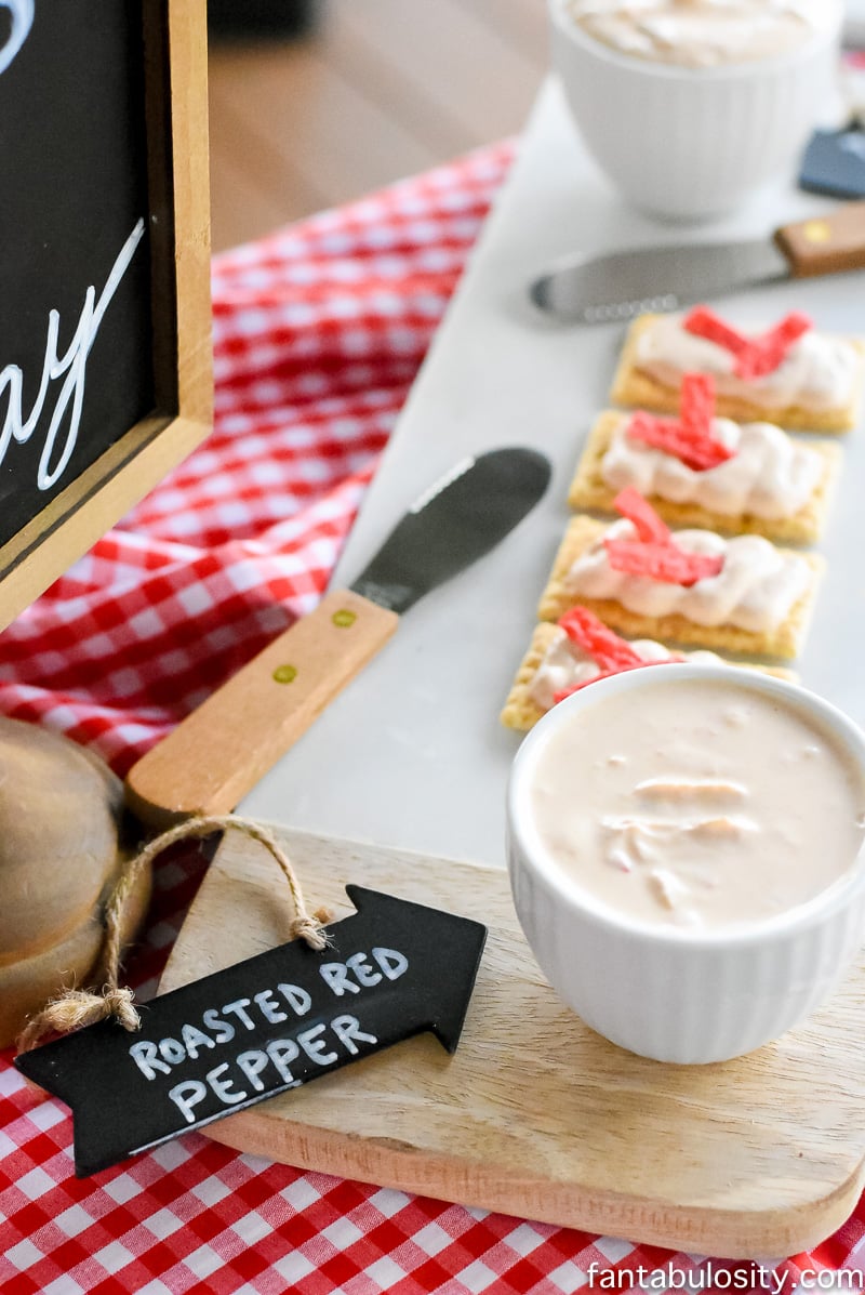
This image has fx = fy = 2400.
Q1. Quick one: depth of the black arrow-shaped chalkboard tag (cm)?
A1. ~52.5 cm

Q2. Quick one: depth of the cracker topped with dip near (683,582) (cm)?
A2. ~61.3 cm

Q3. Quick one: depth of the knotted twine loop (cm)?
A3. ~54.5 cm

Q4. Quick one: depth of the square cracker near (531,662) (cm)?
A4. ~60.7 cm

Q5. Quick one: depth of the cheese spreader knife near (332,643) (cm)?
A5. ~61.2 cm

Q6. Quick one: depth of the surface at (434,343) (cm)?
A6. ~71.9 cm

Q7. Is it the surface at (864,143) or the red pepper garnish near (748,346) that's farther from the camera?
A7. the surface at (864,143)

